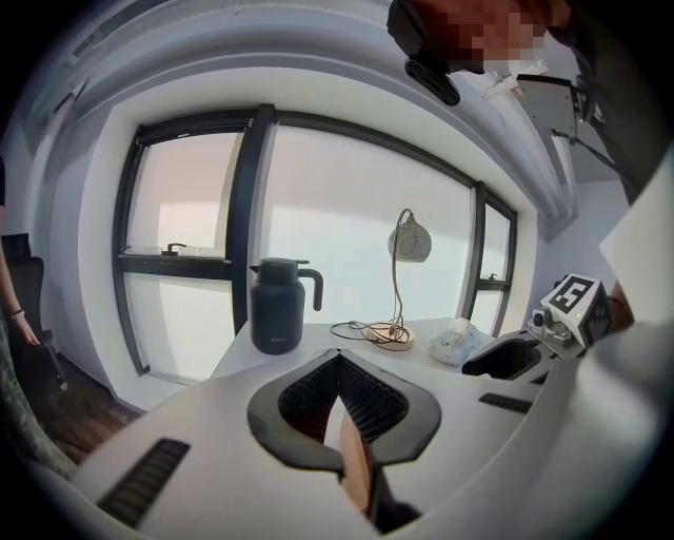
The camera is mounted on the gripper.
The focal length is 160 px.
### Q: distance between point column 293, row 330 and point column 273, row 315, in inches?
2.5

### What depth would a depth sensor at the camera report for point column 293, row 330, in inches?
13.8

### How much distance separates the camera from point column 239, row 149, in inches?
24.1

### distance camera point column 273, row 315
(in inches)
12.4

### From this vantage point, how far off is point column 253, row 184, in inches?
24.5

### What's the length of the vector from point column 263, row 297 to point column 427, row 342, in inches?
19.5

